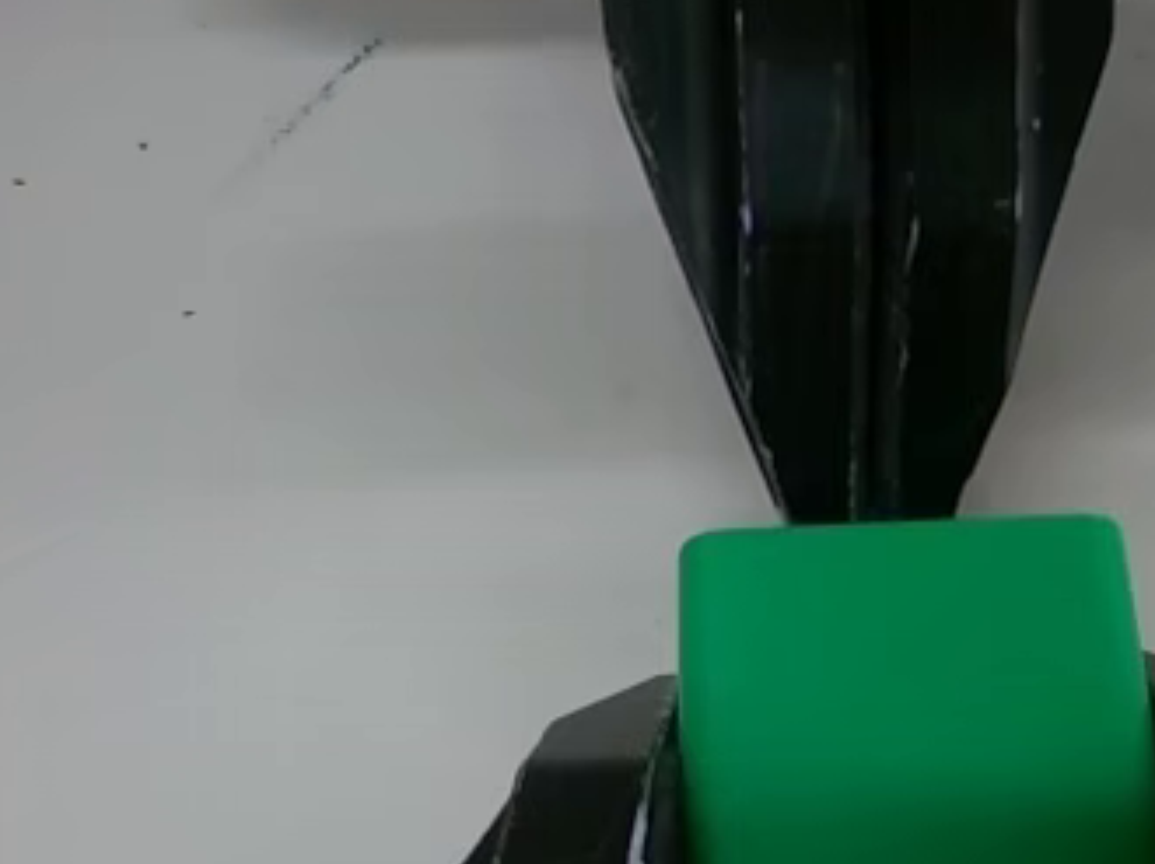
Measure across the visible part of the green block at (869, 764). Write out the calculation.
Physical size ≈ 2.7 cm
Edge pixels: (687, 777), (1154, 744)
Size in pixels = sqrt((1154 - 687)^2 + (777 - 744)^2) = 468 px
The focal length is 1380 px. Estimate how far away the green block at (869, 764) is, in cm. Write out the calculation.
Distance = focal length * physical size / size in pixels = 1380 * 2.7 / 468 = 8.0 cm
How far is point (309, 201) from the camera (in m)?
0.12
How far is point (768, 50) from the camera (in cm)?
8.5
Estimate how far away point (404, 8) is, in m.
0.13
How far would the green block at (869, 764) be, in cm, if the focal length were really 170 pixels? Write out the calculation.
Distance = focal length * physical size / size in pixels = 170 * 2.7 / 468 = 1.0 cm
